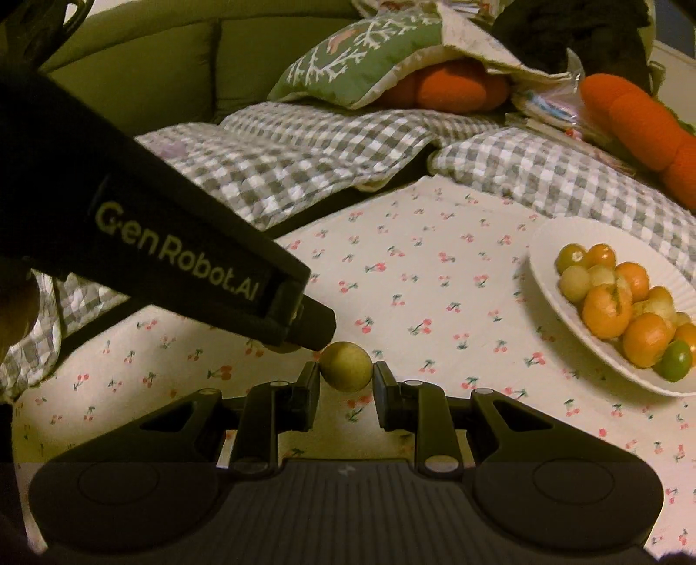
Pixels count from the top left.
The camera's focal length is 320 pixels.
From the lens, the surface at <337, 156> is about 16.3 inches away.
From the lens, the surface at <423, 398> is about 3.4 inches away.
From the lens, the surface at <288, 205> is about 12.4 inches away.
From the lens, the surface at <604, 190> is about 11.3 inches away.
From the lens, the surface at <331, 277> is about 10.7 inches away.
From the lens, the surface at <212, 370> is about 7.9 inches away.
